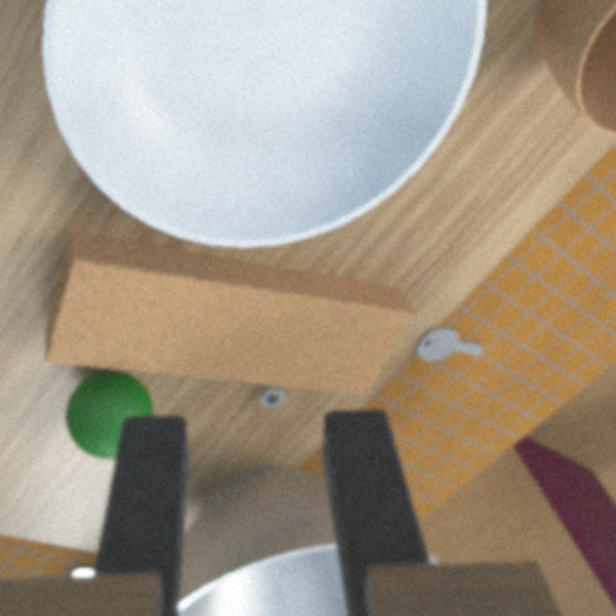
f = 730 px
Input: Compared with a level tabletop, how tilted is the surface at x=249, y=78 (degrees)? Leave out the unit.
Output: 0
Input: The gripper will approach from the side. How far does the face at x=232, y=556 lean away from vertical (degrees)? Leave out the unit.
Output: 14
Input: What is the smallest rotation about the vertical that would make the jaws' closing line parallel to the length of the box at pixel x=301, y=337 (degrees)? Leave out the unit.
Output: 21
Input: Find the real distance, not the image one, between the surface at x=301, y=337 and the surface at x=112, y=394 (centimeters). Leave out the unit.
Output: 9.4
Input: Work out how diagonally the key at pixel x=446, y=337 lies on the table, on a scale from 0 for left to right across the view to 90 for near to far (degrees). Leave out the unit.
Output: 25
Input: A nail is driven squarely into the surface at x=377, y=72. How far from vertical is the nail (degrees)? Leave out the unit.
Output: 28
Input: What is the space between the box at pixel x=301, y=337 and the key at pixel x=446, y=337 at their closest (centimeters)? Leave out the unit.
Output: 3.0
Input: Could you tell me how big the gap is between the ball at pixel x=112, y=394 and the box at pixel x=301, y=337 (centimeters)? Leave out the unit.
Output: 0.9
